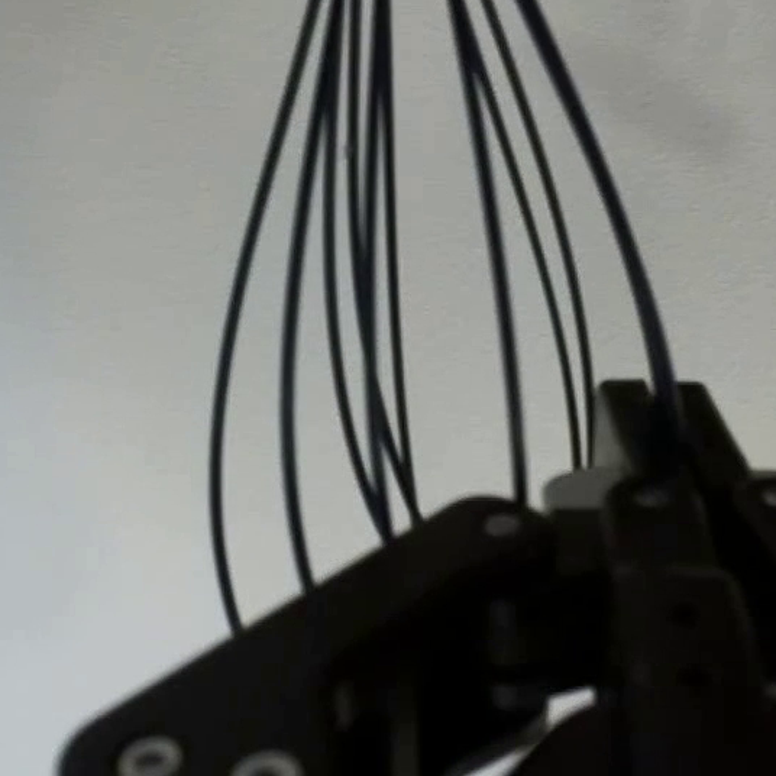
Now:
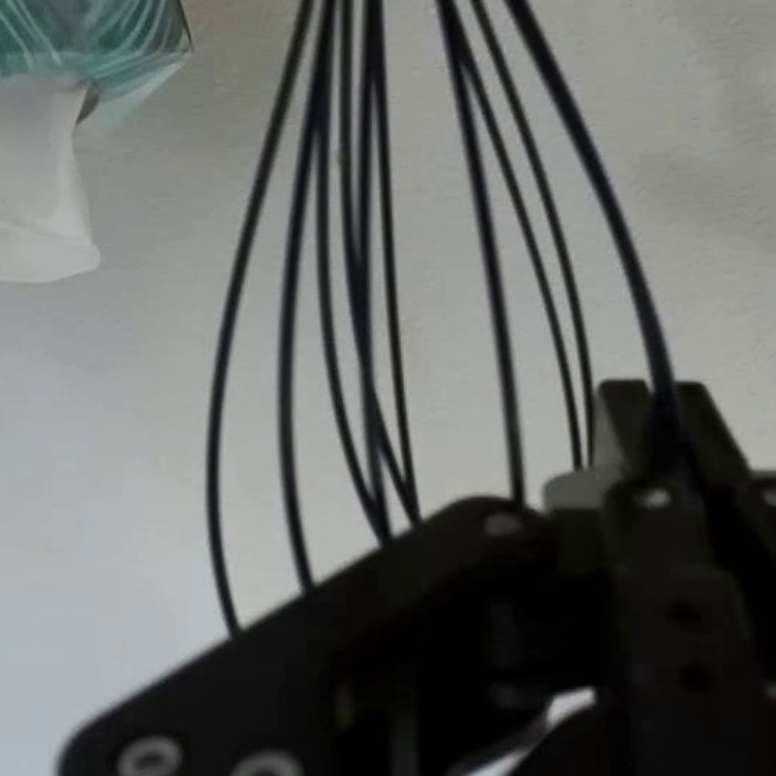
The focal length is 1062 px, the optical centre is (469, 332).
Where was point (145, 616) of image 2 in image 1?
out of view
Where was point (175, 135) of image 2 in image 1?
out of view
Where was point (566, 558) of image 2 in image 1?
on the gripper
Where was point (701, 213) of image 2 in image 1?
[588, 92]
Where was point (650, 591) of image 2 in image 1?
on the gripper
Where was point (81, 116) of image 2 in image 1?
out of view
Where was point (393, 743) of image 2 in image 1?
on the gripper
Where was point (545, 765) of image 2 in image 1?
on the gripper
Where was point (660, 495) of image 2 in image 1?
on the gripper
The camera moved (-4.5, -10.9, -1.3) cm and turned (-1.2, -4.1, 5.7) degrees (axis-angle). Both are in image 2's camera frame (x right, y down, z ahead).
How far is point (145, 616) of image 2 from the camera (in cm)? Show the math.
Same point in image 1: out of view, so can't triangulate
Depth ≈ 72.8 cm
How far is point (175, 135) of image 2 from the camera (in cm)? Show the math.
Same point in image 1: out of view, so can't triangulate
Depth ≈ 69.9 cm
